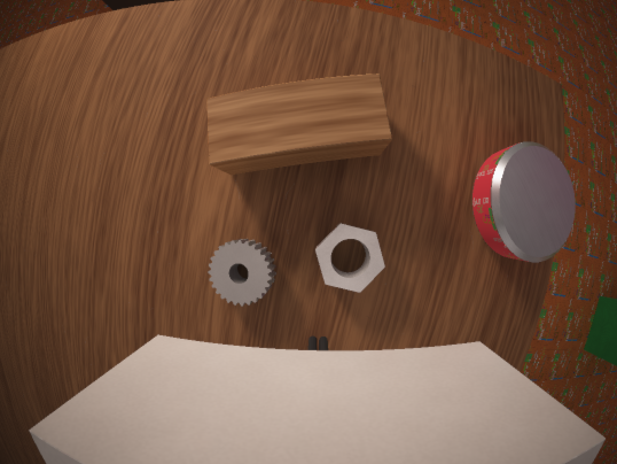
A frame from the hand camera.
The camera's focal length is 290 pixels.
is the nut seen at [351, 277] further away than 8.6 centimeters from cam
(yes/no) Yes.
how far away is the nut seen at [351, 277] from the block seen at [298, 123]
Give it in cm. I'd say 9.7 centimeters.
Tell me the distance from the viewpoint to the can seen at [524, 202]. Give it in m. I'd say 0.152 meters.
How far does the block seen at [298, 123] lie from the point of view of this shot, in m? 0.155 meters from the camera.
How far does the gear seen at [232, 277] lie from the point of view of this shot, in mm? Maybe 186 millimeters.
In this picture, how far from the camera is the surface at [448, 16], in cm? 94.9 centimeters from the camera.
